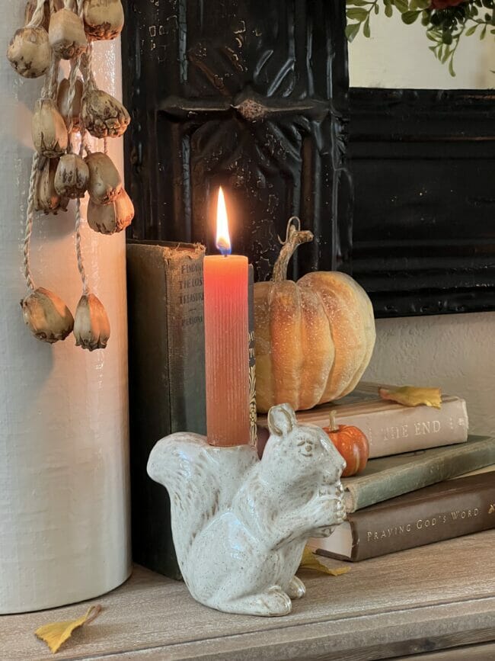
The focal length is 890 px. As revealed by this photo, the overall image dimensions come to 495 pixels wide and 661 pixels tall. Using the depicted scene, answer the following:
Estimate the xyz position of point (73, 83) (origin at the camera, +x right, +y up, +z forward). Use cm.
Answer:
(-9, 13, 49)

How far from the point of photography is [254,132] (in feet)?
2.77

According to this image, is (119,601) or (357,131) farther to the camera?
(357,131)

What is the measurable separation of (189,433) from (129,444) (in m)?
0.08

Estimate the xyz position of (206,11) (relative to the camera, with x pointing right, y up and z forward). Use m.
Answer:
(-0.04, 0.29, 0.81)

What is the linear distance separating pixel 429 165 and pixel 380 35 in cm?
15

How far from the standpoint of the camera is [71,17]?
0.46m

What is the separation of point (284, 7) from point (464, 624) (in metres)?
0.57

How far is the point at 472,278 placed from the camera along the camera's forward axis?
3.19 ft

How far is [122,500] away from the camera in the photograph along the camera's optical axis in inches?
23.1

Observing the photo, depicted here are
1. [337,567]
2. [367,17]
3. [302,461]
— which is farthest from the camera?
[367,17]

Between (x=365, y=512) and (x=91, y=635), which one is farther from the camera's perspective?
(x=365, y=512)

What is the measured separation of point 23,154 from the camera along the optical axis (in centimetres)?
51

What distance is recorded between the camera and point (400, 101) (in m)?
0.91

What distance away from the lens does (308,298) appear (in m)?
0.76

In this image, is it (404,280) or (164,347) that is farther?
(404,280)

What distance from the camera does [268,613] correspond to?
20.5 inches

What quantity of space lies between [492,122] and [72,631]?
0.69 meters

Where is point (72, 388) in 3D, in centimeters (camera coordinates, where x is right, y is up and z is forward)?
(-11, -4, 54)

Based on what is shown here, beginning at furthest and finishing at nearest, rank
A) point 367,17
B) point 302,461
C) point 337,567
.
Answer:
point 367,17 → point 337,567 → point 302,461

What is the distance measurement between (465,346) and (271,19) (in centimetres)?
42

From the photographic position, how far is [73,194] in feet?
1.59

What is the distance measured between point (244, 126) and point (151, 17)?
13 cm
